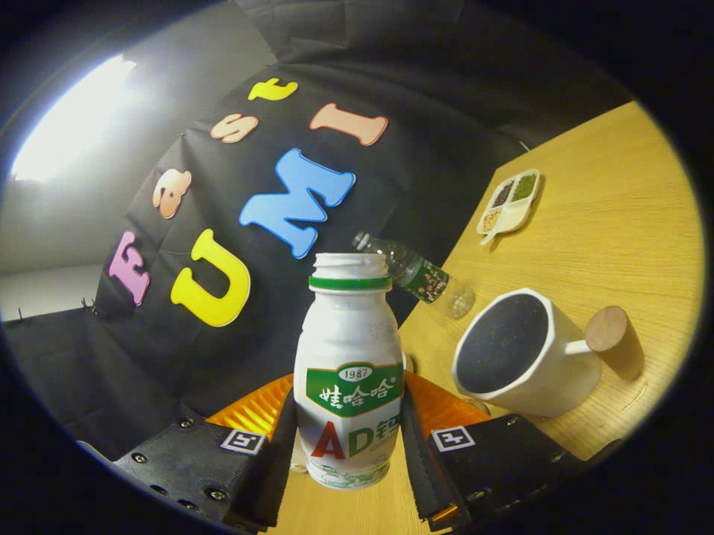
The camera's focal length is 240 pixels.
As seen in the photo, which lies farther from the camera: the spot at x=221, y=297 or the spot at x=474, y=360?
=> Probably the spot at x=221, y=297.
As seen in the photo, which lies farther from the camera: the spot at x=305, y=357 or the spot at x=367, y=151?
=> Probably the spot at x=367, y=151.
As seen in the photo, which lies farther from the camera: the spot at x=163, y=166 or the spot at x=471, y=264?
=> Probably the spot at x=163, y=166.
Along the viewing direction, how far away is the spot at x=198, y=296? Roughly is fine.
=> 0.71 m.
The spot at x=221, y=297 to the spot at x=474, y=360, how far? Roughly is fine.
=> It's about 0.78 m.
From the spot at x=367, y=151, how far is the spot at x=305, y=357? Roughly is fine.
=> That's roughly 0.80 m.
